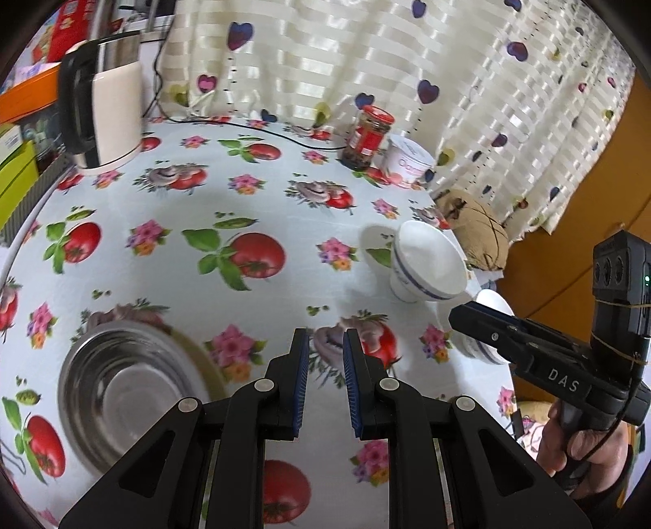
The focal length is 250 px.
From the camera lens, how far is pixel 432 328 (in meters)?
0.311

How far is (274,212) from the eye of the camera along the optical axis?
337mm

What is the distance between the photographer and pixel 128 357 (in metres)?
0.151

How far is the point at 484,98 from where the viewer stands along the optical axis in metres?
0.433

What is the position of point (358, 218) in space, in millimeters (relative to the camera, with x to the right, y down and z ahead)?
(55, -88, 391)

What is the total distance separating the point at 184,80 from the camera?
0.330 metres

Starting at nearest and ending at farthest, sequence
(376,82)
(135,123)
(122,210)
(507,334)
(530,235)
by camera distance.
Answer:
(507,334)
(122,210)
(135,123)
(376,82)
(530,235)

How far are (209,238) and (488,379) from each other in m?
0.432

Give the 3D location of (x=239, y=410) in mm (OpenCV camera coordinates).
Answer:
(-25, 41, 65)

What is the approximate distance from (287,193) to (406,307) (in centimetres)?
24.2

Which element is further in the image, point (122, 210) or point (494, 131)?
point (494, 131)

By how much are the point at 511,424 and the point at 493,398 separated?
69mm

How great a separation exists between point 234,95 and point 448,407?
1.953 ft

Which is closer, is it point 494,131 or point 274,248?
point 274,248

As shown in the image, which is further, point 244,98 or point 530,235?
point 530,235

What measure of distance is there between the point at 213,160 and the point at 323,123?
296 millimetres

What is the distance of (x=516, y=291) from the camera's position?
0.839 m

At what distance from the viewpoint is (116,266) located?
0.212 m

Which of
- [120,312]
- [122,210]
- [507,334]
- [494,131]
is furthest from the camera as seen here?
[494,131]

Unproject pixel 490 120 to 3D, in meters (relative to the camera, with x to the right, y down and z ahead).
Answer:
(0.450, -0.412, 0.468)

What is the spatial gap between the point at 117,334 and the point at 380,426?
18.1cm

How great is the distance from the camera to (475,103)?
462 millimetres

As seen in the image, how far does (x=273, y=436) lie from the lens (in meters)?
0.065
